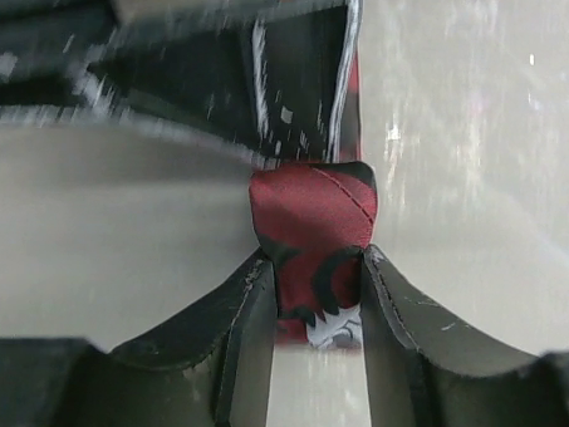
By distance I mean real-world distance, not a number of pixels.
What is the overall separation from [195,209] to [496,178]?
0.381ft

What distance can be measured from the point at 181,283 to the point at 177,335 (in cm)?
11.4

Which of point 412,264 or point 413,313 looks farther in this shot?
point 412,264

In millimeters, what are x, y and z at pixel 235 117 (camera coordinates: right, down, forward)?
(-14, -27, 138)

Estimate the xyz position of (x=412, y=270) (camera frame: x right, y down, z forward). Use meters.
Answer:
(0.051, 0.022, 0.192)

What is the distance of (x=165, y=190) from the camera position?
0.187m

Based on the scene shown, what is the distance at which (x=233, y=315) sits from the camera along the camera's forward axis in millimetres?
93

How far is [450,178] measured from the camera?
0.604 feet

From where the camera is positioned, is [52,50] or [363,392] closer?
[52,50]

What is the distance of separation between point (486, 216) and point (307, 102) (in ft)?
0.302

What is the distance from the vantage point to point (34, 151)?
0.185 meters

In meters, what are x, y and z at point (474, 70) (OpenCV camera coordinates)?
(0.070, -0.053, 0.176)

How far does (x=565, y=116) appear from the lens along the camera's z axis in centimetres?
17.8

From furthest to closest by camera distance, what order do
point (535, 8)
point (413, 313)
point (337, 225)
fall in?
point (535, 8)
point (337, 225)
point (413, 313)

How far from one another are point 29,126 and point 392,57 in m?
0.135

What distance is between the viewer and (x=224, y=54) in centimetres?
12.4

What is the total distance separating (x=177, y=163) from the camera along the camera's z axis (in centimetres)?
18.5

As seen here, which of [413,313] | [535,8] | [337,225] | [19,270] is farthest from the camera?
[19,270]

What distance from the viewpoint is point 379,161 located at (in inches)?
7.21

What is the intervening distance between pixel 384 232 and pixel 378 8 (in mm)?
83

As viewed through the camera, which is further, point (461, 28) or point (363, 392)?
point (363, 392)

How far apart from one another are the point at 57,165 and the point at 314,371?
128mm

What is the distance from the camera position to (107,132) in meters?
0.183
